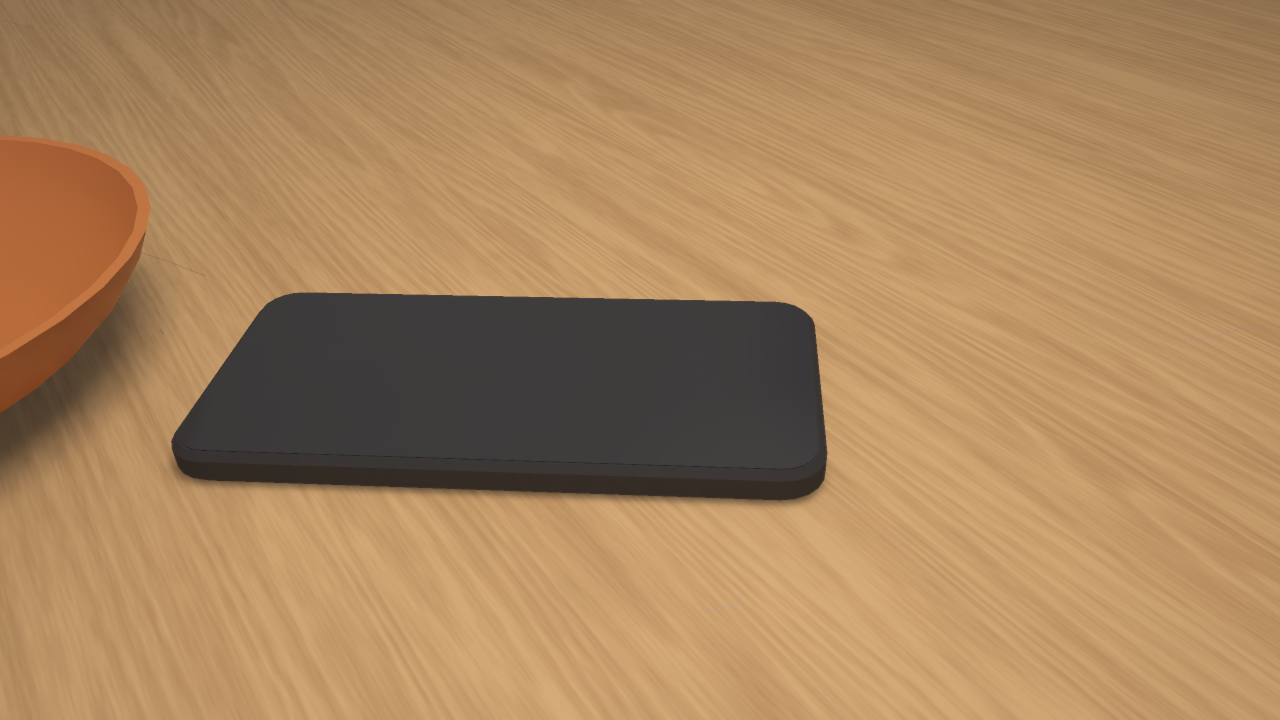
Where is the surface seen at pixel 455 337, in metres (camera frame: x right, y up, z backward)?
(-0.046, 0.006, -0.264)

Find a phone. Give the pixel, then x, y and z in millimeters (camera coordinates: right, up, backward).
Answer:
[517,397], at (-28, -9, -243)

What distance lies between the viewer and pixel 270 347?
0.262m

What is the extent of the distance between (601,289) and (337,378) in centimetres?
8.0

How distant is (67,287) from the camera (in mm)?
286

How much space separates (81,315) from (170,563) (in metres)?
0.060

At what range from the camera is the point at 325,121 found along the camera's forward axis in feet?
1.324

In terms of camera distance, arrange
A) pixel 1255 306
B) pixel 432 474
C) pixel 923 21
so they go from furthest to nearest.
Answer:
pixel 923 21 → pixel 1255 306 → pixel 432 474

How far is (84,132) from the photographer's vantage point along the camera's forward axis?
40.1 centimetres

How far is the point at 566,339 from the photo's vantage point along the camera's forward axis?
0.858 ft

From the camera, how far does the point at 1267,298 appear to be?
0.284m

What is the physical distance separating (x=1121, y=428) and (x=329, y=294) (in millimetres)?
198

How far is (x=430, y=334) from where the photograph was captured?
265mm

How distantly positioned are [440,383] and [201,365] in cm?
6.9

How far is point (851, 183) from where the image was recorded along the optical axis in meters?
0.348

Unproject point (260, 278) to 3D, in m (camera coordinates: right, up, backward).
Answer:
(-0.109, 0.023, -0.307)

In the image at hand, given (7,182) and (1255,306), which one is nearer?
(1255,306)

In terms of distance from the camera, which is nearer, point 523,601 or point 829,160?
point 523,601
